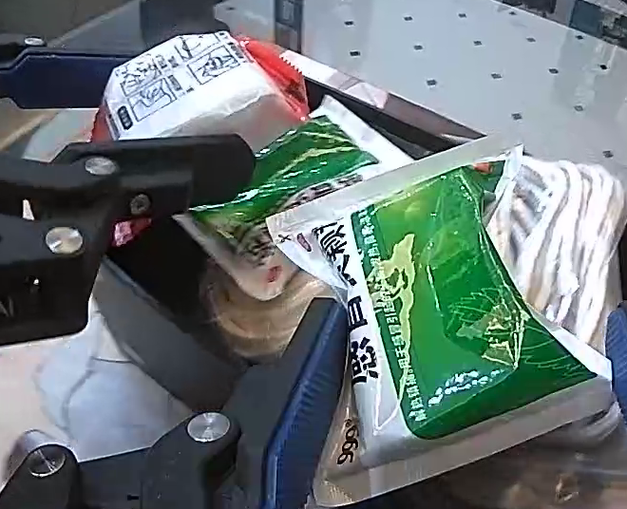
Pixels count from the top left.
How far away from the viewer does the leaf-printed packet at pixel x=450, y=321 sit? approximately 12.2 centimetres
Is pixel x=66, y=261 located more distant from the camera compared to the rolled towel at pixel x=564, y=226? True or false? false
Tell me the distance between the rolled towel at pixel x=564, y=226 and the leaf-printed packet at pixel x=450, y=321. approximately 5.9 centimetres
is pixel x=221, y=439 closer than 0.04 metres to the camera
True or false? false
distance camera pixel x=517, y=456 approximately 13.5 centimetres
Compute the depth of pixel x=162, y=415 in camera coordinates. approximately 22.8 centimetres
